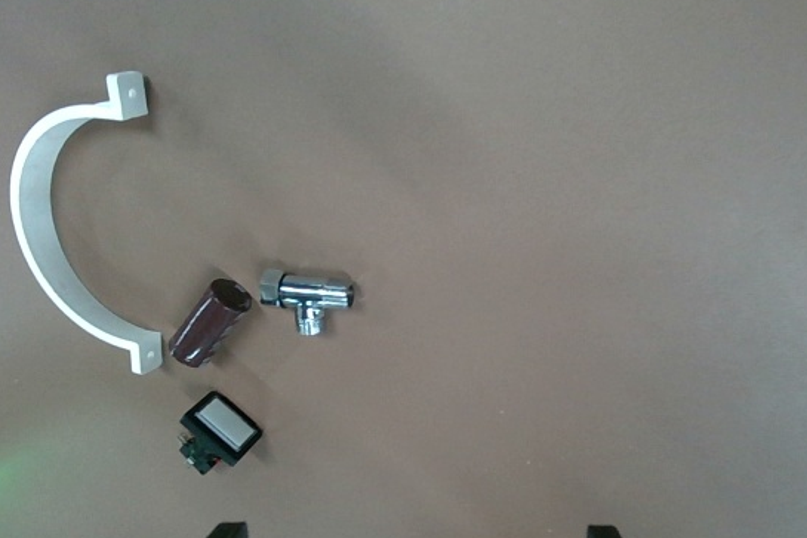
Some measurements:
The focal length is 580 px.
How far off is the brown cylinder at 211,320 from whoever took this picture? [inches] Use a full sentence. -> The depth of the brown cylinder at 211,320 is 14.8 inches.
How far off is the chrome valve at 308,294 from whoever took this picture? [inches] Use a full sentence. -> The depth of the chrome valve at 308,294 is 14.3 inches.
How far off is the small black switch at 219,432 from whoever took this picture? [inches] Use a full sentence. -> The depth of the small black switch at 219,432 is 16.0 inches.
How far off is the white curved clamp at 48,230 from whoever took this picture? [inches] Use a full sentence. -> The depth of the white curved clamp at 48,230 is 15.7 inches.
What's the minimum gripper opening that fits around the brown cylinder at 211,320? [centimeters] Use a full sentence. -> The true width of the brown cylinder at 211,320 is 2.5 centimeters.
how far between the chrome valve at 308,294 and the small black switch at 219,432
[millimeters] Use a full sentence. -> The distance separating the chrome valve at 308,294 and the small black switch at 219,432 is roughly 129 millimeters.
